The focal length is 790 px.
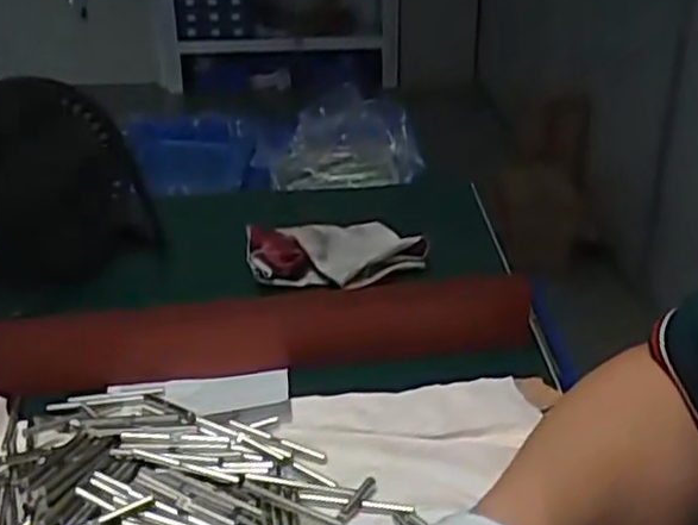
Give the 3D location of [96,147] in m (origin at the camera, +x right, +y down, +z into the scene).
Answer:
(-0.187, -0.086, 0.583)

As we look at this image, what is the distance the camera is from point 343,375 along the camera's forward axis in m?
0.45

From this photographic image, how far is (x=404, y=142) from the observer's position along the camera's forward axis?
4.273 ft

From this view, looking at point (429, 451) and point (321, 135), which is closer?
point (429, 451)

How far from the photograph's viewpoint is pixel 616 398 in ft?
1.12

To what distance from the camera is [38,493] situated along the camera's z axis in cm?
34.3

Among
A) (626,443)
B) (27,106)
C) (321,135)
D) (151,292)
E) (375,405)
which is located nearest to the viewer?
(626,443)

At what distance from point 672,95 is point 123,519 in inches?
58.19

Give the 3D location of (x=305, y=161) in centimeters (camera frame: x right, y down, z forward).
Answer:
(-7.9, -18.1, 141.4)

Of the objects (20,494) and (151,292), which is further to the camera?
(151,292)

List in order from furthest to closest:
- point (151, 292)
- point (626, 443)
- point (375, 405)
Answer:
point (151, 292), point (375, 405), point (626, 443)

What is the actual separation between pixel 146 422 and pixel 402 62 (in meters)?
2.14

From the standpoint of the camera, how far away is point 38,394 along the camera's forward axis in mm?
451

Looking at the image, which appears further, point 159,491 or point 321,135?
point 321,135

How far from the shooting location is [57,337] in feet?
1.48

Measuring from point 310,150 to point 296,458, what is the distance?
3.481 ft

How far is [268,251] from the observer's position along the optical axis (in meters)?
0.54

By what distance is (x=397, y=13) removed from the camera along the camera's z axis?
2.25 metres

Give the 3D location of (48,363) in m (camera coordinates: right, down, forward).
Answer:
(-0.170, 0.057, 0.446)

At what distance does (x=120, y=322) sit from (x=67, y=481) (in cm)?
11.9

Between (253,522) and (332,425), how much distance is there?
7.5cm

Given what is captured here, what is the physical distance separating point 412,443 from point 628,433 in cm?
11.6

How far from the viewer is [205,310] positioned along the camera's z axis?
1.493ft
